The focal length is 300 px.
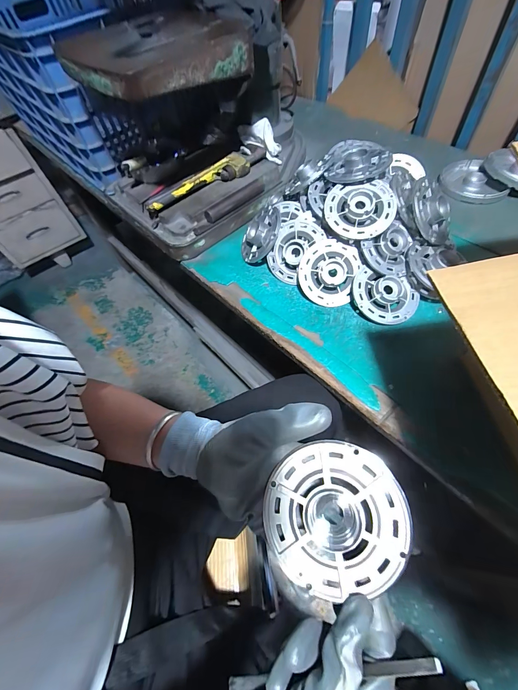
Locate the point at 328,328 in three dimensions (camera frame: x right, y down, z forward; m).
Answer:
(0.116, -0.030, 0.489)

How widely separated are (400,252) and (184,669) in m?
0.603

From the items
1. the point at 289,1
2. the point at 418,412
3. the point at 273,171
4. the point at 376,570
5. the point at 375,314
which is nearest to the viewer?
the point at 376,570

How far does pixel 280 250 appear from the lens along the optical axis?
538mm

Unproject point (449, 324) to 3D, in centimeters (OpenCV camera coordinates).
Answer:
(30.1, -3.3, 46.4)

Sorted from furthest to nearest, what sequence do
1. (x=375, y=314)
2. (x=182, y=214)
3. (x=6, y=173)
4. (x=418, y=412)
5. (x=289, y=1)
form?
(x=6, y=173)
(x=289, y=1)
(x=182, y=214)
(x=375, y=314)
(x=418, y=412)

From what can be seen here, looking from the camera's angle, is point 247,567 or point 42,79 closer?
point 247,567

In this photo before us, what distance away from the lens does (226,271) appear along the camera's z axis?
579 millimetres

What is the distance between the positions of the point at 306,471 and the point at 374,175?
46.8 centimetres

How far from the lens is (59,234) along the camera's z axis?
1.506m

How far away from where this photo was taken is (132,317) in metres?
1.472

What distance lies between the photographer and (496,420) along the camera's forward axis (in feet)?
1.196

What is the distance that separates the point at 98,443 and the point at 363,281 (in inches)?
16.88

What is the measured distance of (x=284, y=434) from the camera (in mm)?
245

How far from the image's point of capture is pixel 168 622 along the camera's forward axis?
0.345 meters

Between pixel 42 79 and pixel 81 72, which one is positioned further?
pixel 42 79

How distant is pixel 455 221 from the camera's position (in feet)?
2.106

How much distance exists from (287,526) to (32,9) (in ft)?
4.947

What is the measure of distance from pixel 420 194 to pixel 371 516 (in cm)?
47.1

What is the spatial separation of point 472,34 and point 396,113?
211 millimetres

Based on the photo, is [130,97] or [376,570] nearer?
[376,570]

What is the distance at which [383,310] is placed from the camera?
0.480 m

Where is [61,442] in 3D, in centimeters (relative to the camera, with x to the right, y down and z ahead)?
(-16.5, 8.1, 26.0)
